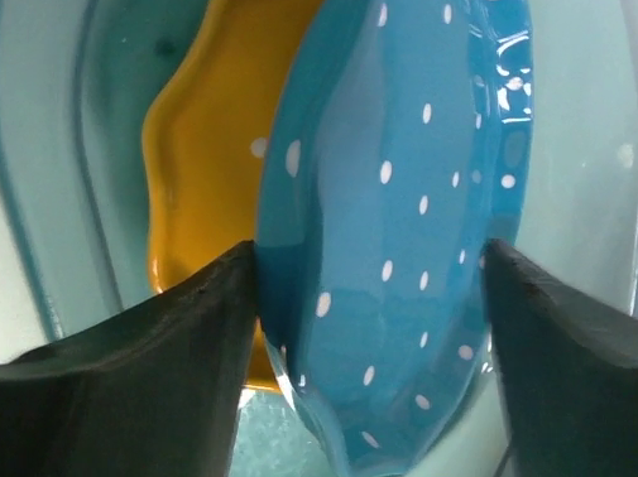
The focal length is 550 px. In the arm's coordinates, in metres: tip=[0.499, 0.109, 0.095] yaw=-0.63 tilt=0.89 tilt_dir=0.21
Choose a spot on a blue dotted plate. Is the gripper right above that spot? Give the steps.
Blue dotted plate: pixel (394, 176)
Where the gripper would land: (365, 254)
Error right in the picture: about 0.011 m
Error up in the picture: about 0.020 m
Picture right, in the arm's axes = (cos(yaw), sin(yaw)) = (cos(-0.63), sin(-0.63)) = (0.808, -0.589)
Picture up, in the arm's axes = (-sin(yaw), cos(yaw)) = (0.589, 0.808)
Move = error right * picture right + error up * picture up = 0.011 * (0.808, -0.589) + 0.020 * (0.589, 0.808) = (0.021, 0.010) m
Goal = tip + move = (0.499, 0.109) + (0.021, 0.010) = (0.520, 0.119) m
Length of the move = sqrt(0.021^2 + 0.010^2) = 0.023 m
Lined up (within 0.02 m)? 0.023 >= 0.02, so no
